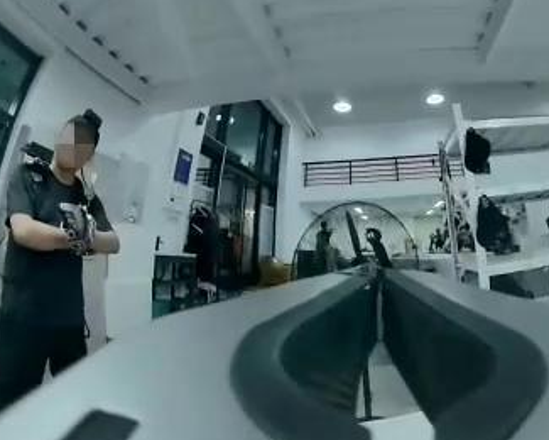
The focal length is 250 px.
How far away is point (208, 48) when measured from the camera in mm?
2161

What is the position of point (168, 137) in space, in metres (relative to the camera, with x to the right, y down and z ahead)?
(-1.476, -1.013, 3.470)

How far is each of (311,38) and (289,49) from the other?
0.874 ft

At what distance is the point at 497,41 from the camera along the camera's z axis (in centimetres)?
113.5

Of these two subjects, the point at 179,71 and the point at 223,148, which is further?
the point at 223,148

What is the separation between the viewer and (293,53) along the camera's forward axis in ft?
6.825

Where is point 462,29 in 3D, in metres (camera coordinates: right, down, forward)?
(1.436, -1.533, 1.289)

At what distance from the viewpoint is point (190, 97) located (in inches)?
108.26

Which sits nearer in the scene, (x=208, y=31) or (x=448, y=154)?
(x=448, y=154)

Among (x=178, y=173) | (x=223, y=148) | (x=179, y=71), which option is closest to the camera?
(x=179, y=71)

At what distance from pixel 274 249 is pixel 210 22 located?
18.824 feet

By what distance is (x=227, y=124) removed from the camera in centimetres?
511.9

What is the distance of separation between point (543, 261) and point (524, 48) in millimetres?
2082

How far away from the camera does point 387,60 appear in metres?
1.835

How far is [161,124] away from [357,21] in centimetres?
278.3

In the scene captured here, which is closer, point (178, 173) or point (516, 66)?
point (516, 66)

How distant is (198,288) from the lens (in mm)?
4078

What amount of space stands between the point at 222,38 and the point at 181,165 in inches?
81.92

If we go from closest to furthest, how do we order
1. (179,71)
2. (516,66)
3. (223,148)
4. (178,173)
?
(516,66) < (179,71) < (178,173) < (223,148)

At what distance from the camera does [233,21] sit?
1776 millimetres

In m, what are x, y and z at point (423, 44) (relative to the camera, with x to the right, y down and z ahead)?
(1.209, -1.514, 1.596)

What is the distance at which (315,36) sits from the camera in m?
1.807

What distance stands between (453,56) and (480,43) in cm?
29.4
